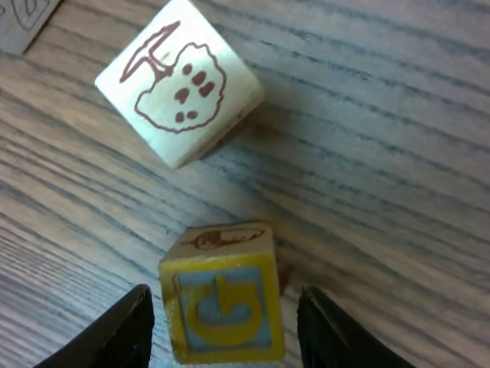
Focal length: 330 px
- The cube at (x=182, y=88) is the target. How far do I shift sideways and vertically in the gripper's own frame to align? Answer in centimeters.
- 1.0 centimeters left, 5.9 centimeters up
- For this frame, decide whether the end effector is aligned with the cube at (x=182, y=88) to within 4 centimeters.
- nope
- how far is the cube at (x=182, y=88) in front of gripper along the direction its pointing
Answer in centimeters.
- 0.8 centimeters
